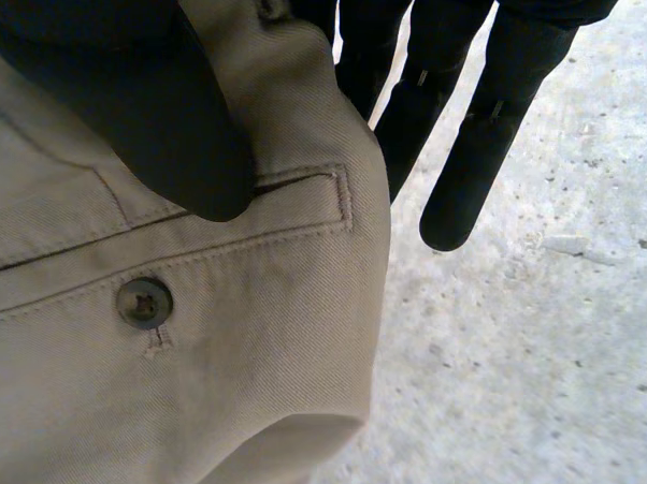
Distance of pixel <613, 98> relative to pixel <630, 289>?
[A] 4.3 inches
[B] 9.3 inches
[C] 20.0 inches
Answer: B
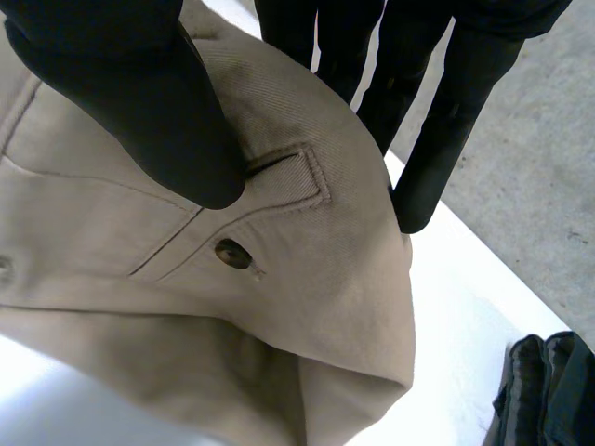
Distance of pixel <537, 224> relative to pixel <557, 175>?
[A] 1.9 inches
[B] 5.8 inches
[C] 1.1 inches
[D] 3.3 inches
Answer: D
